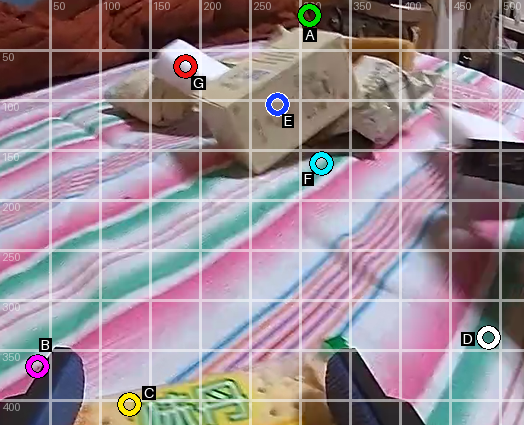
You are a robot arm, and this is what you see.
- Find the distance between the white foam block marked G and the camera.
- Roughly 31.5 centimeters.
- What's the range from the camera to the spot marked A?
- It's 129.8 centimeters away.
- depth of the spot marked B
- It's 14.4 centimeters away.
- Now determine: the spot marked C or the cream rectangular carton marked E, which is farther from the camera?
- The more distant is the cream rectangular carton marked E.
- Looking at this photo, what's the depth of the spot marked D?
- It's 16.7 centimeters away.
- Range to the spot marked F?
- Somewhere near 30.1 centimeters.
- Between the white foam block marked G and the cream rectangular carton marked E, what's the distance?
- Around 9.0 centimeters, point to point.
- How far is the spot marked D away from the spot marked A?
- Best guess: 131.3 centimeters.
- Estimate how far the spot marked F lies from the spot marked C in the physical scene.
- 22.3 centimeters or so.
